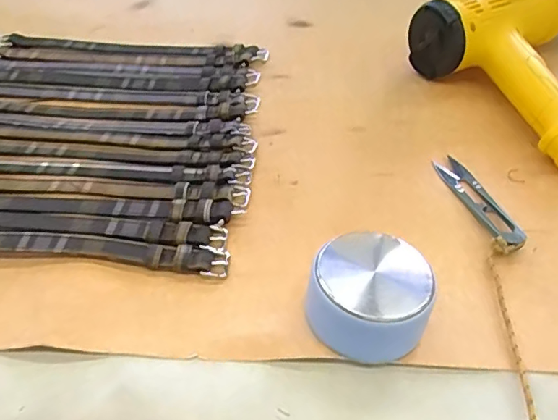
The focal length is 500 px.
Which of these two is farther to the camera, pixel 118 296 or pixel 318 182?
pixel 318 182

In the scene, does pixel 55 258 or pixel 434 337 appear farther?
pixel 55 258

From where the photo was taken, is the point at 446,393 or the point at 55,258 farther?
the point at 55,258

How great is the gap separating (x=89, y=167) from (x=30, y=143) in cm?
6.9

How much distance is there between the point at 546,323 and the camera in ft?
1.000

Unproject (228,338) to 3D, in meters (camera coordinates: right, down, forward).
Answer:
(-0.031, 0.078, 0.302)

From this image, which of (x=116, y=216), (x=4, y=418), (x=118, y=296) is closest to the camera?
(x=4, y=418)

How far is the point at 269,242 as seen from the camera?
35.9cm

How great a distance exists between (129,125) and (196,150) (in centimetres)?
7.9

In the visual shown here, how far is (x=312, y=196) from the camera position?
0.389 meters

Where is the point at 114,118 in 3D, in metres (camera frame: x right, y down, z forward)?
(-0.153, -0.085, 0.462)

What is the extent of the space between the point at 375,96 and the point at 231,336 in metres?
0.276

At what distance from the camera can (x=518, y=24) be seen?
0.457 meters

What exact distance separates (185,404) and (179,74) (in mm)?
335

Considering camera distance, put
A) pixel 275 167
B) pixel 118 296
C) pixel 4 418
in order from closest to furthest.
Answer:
pixel 4 418
pixel 118 296
pixel 275 167

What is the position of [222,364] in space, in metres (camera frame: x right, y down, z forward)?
(-0.033, 0.091, 0.293)

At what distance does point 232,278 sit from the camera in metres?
0.336

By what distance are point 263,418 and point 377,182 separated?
201 mm

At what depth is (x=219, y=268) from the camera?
1.112 feet

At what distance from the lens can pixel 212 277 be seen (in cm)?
33.6

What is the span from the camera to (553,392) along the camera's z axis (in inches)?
10.89

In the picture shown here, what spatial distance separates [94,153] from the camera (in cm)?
42.2

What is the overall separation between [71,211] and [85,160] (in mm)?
62
